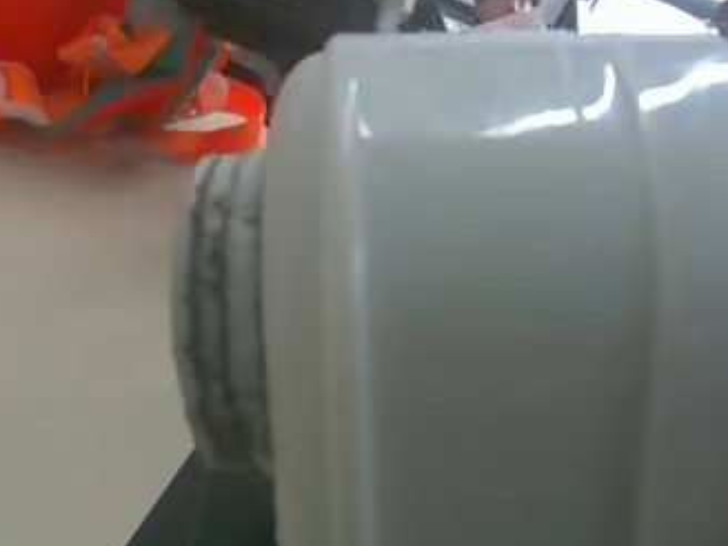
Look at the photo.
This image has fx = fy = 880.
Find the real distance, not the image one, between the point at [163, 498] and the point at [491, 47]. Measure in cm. ~4.5cm
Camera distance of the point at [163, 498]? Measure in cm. Somewhere near 7.1cm.
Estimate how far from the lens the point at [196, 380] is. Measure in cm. The camera is 6.0cm from the point at [196, 380].
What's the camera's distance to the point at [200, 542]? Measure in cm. Around 6.5cm.
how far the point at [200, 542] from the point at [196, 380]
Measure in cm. roughly 1.4cm
